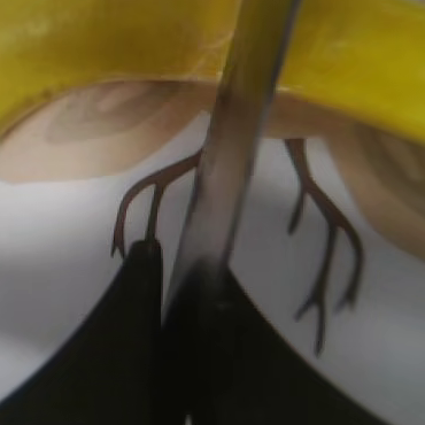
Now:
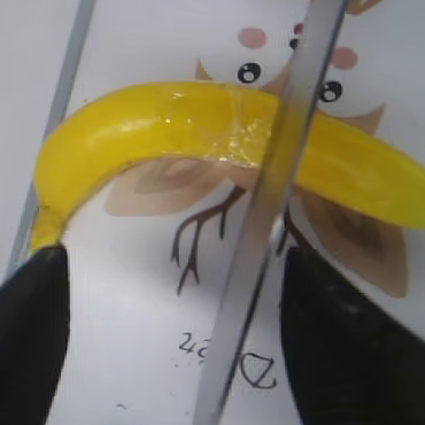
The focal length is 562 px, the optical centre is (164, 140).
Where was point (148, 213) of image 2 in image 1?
[70, 176]
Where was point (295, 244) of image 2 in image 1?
[319, 215]
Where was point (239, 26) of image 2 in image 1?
out of view
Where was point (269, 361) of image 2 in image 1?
hidden
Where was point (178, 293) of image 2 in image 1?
hidden
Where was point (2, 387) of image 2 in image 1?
on the gripper
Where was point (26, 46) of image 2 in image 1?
out of view
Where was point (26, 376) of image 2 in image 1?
on the gripper
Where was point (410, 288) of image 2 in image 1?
out of view
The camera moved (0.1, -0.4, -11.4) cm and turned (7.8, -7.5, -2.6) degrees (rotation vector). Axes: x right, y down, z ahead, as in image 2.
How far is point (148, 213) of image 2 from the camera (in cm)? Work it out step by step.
In image 1: (70, 176)
Lens distortion: small
With the camera's turn undone = (70, 176) rotated by (-7.8, 7.5, 2.6) degrees = (140, 250)
Parallax in y = 250 - 213 = 37 px
Pixels from centre = 250 - 140 = 110 px
Depth = (focal length * move down - pixels from centre * move ahead) / parallax = (562 * (-0.4) - 110 * (-11.4)) / 37 = (-224.8 - (-1254)) / 37 = 1029.2 / 37 = 27.8 cm
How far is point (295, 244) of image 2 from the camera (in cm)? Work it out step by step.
In image 1: (319, 215)
Lens distortion: small
With the camera's turn undone = (319, 215) rotated by (-7.8, 7.5, 2.6) degrees = (402, 310)
Parallax in x = 402 - 295 = 107 px
Pixels from centre = 402 - 164 = 238 px
Depth = (focal length * move right - pixels from centre * move ahead) / parallax = (562 * 0.1 - 238 * (-11.4)) / 107 = (56.2 - (-2713.2)) / 107 = 2769.4 / 107 = 25.9 cm
